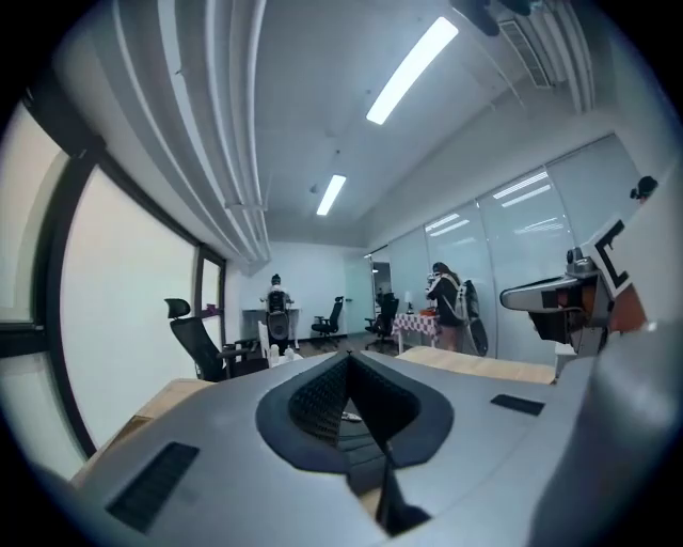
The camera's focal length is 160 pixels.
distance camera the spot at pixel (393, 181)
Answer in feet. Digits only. 9.6
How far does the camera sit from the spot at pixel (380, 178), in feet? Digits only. 9.4
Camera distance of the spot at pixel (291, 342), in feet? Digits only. 10.9
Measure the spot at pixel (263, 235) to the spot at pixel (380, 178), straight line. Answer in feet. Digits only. 7.9
